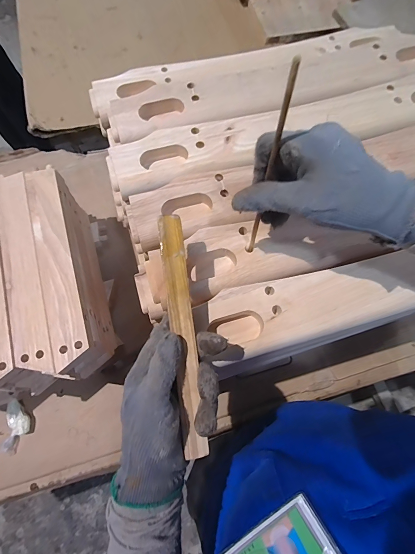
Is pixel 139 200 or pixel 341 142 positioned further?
pixel 139 200

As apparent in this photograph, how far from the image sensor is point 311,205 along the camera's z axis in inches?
9.13

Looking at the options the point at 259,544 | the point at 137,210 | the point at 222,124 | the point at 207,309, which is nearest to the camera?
the point at 259,544

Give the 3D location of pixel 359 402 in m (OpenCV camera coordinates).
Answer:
(0.644, 0.537, 1.275)

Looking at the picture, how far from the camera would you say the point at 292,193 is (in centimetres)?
23.9

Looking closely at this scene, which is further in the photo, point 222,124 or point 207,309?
point 222,124

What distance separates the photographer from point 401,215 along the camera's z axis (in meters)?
0.22

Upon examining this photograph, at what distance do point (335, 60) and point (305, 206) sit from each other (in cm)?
35.0

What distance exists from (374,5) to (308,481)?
84.9 cm

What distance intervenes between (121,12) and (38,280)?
805 mm

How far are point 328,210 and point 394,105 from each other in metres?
0.30

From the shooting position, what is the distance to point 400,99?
424mm

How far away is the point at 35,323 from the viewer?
0.36 m

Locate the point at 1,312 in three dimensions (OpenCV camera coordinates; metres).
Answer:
(-0.255, 0.045, 0.366)

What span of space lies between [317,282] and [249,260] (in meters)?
0.08

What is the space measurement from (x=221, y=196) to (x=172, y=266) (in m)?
0.13

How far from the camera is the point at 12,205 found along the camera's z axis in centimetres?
41.9

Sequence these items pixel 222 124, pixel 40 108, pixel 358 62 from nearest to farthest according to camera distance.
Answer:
pixel 222 124 < pixel 358 62 < pixel 40 108

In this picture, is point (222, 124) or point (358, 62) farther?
point (358, 62)

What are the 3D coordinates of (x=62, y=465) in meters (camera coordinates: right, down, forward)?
(-0.232, 0.302, 0.458)

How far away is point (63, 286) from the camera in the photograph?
38.2 centimetres

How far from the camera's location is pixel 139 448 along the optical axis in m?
0.22

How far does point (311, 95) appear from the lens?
0.45m
